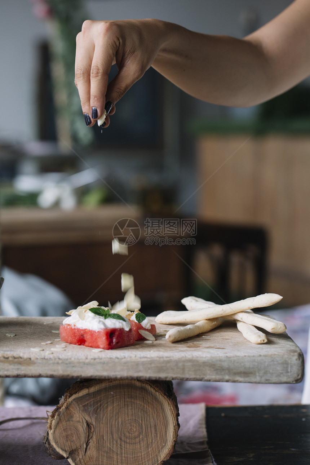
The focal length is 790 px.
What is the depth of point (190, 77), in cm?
92.7
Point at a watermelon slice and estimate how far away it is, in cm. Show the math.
Location: (97, 337)
Edge pixels: (60, 334), (153, 325)
Span in pixels = √((153 − 60)² + (334 − 325)²) = 93 px
Actual span ≈ 9.2 cm
Depth = focal length × actual span ÷ span in pixels = 790 × 9.2 ÷ 93 = 78.2 cm
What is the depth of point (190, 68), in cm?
91.5
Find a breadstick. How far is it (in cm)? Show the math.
Location: (217, 309)
Edge pixels: (156, 322), (281, 297)
Span in pixels = √((281 − 156)² + (322 − 297)²) = 127 px
Actual span ≈ 13.4 cm
Depth = focal length × actual span ÷ span in pixels = 790 × 13.4 ÷ 127 = 83.4 cm
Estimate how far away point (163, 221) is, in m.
0.886
